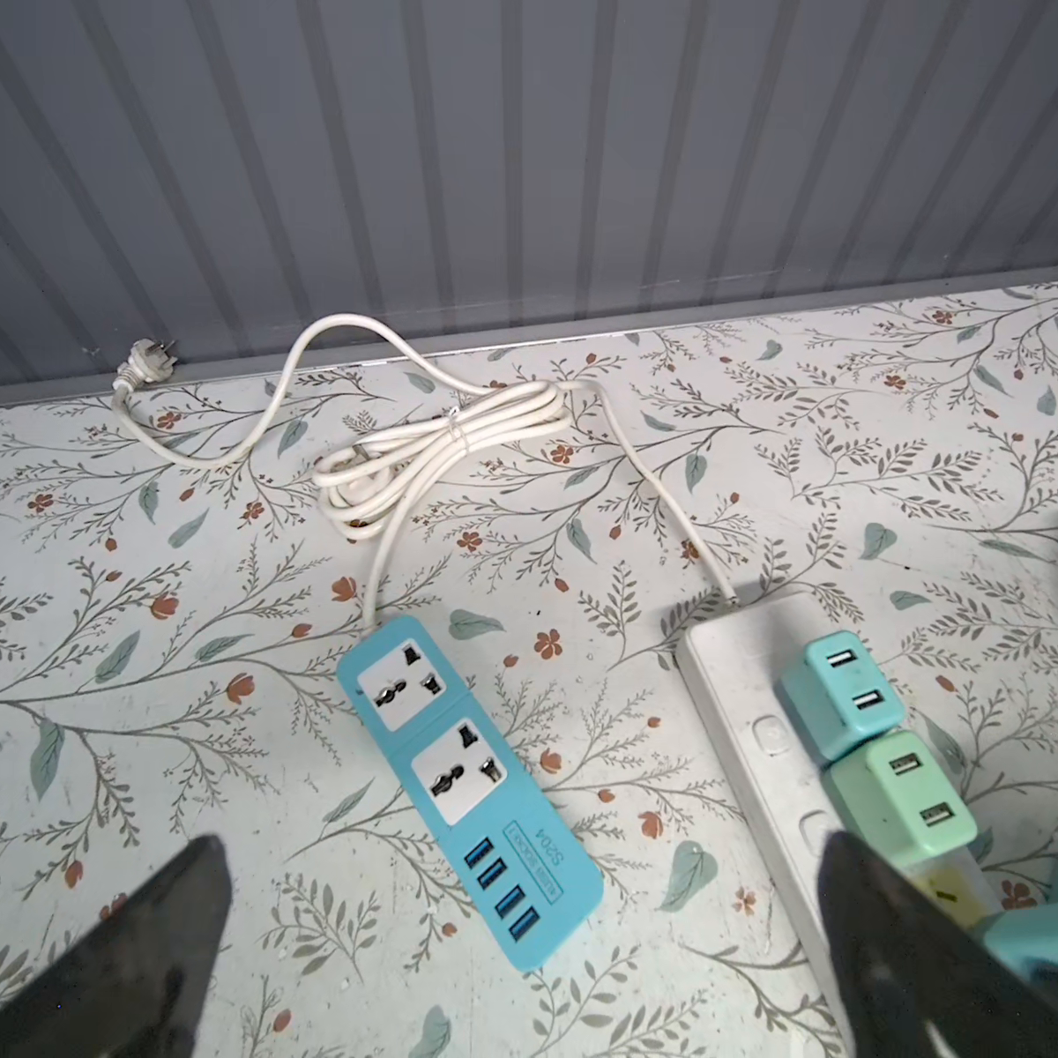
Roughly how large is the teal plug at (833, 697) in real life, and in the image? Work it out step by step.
Physical size ~ 4.1 cm
Edge pixels: (798, 719), (879, 669)
Size in the image = sqrt((879 - 798)**2 + (719 - 669)**2) = 95 px
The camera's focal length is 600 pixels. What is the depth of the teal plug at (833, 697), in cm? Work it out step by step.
Distance = focal length * physical size / size in the image = 600 * 4.1 / 95 = 25.9 cm
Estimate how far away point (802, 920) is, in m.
0.258
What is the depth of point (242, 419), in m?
0.433
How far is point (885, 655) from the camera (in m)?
0.335
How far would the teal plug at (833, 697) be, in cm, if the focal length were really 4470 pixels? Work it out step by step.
Distance = focal length * physical size / size in the image = 4470 * 4.1 / 95 = 192.9 cm
